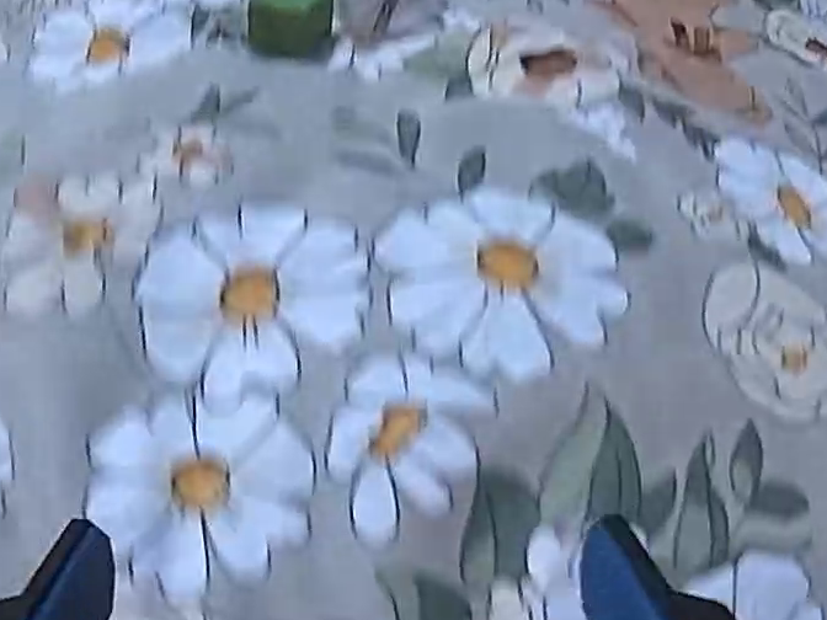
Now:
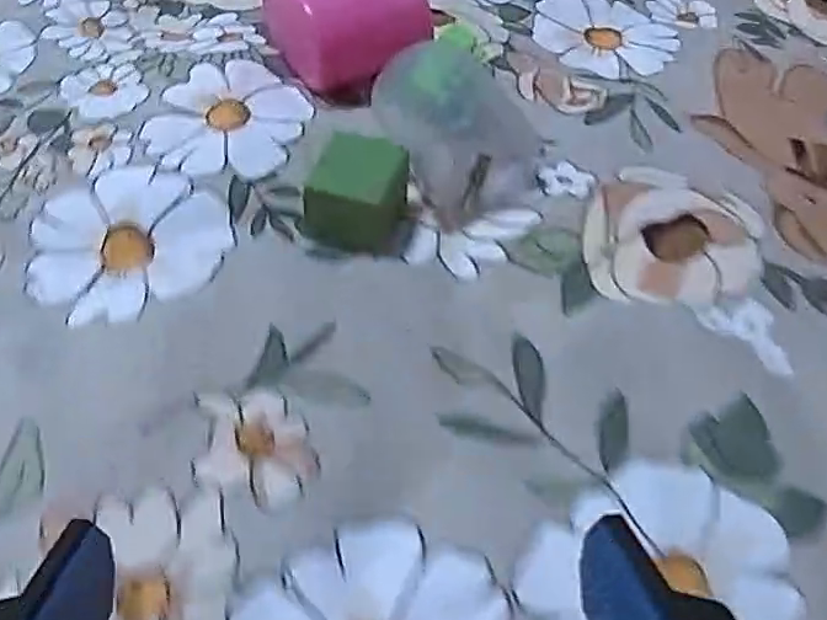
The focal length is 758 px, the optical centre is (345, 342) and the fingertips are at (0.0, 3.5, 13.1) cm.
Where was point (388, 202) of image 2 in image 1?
[313, 17]
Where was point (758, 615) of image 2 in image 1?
[588, 301]
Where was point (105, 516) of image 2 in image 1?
[65, 188]
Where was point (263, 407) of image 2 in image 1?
[197, 134]
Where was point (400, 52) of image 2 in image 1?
out of view
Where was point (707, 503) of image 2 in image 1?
[545, 221]
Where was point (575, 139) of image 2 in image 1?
[476, 0]
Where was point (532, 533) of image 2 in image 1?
[393, 216]
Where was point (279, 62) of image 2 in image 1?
out of view
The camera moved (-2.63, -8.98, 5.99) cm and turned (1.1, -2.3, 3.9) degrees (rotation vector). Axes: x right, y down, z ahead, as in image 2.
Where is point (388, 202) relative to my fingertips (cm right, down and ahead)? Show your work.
Same point in image 1: (313, 17)
Lens distortion: too large to triangulate
Estimated depth ≈ 25.6 cm
Right of the camera = (x − centre x) × depth / focal length = (388 − 345) × 25.6 / 758 = 1.5 cm
Down from the camera = (y − centre y) × depth / focal length = (202 − 342) × 25.6 / 758 = -4.7 cm
Offset = (right, down, depth) − fingertips = (1.5, -4.7, 25.6) − (0.0, 3.5, 13.1) = (1.5, -8.2, 12.5) cm
Would closing now pinch that exact spot? no
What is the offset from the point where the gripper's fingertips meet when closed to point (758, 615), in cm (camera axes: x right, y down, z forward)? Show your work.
Same point in image 1: (588, 301)
Lens distortion: too large to triangulate
Estimated depth ≈ 17.4 cm
Right of the camera ≈ 11.2 cm
Down from the camera ≈ 7.4 cm
Offset = (right, down, depth) − fingertips = (11.2, 7.4, 17.4) − (0.0, 3.5, 13.1) = (11.2, 3.9, 4.3) cm
Would closing now pinch that exact spot? no
